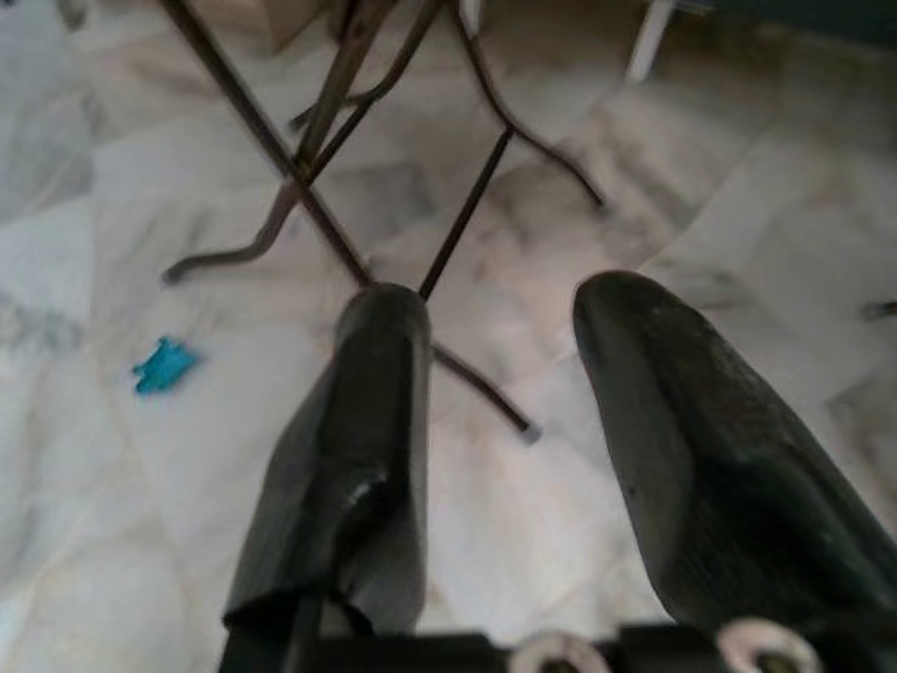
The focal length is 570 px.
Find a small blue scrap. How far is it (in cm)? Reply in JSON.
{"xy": [173, 358], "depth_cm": 80.4}
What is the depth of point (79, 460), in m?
0.733
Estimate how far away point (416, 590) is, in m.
0.079
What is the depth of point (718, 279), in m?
0.879
